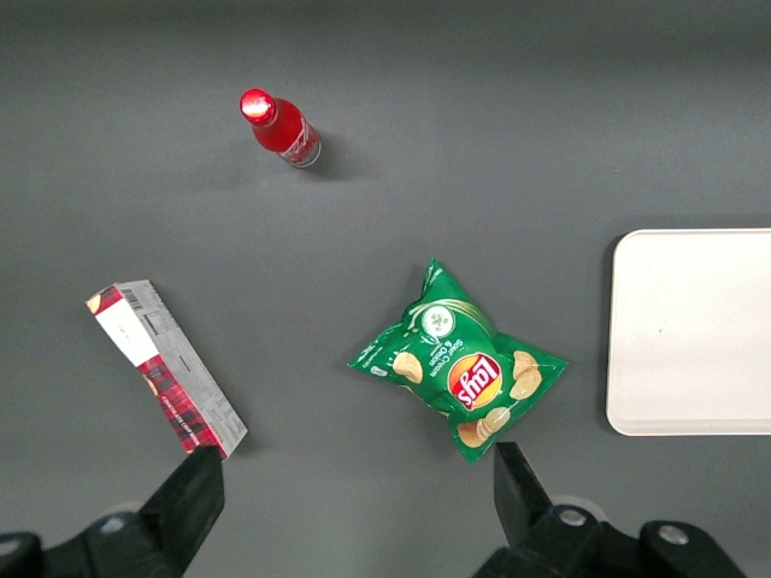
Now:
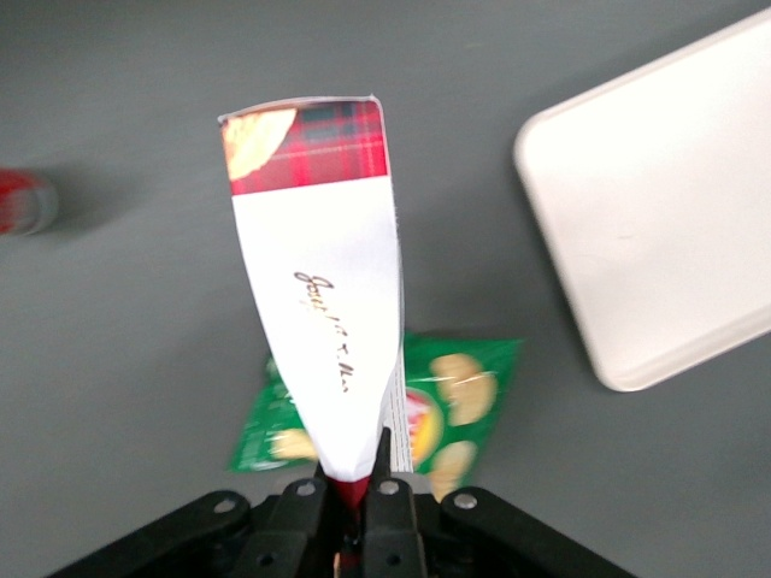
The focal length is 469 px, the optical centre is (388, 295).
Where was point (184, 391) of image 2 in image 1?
[338, 303]
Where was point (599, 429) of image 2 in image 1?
[589, 452]
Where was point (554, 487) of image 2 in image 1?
[541, 478]
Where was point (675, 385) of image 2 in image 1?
[653, 447]
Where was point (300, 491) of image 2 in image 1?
on the gripper
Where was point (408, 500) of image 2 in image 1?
on the gripper
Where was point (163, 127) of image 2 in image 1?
[406, 138]
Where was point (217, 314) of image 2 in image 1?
[382, 264]
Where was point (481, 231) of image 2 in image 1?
[569, 286]
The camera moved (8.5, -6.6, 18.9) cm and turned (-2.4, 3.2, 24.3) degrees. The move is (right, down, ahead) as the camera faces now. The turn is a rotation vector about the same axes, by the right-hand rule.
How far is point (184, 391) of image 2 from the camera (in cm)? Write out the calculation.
Same point in image 1: (338, 303)
Lens distortion: small
Without the rotation = (338, 303) rotated by (2.4, -3.2, -24.3) degrees = (316, 309)
Parallax in x = 316 - 184 = 132 px
Pixels from centre = 316 - 388 = -72 px
Depth = (focal length * move right - pixels from centre * move ahead) / parallax = (469 * 8.5 - (-72) * 18.9) / 132 = (3986.5 - (-1360.8)) / 132 = 5347.3 / 132 = 40.5 cm
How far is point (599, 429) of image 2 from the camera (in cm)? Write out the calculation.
Same point in image 1: (589, 452)
Lens distortion: small
Without the rotation = (589, 452) rotated by (2.4, -3.2, -24.3) degrees = (598, 340)
Parallax in y = 340 - 429 = -89 px
Pixels from centre = 340 - 295 = 45 px
Depth = (focal length * move down - pixels from centre * move ahead) / parallax = (469 * (-6.6) - 45 * 18.9) / (-89) = (-3095.4 - 850.5) / (-89) = -3945.9 / (-89) = 44.3 cm
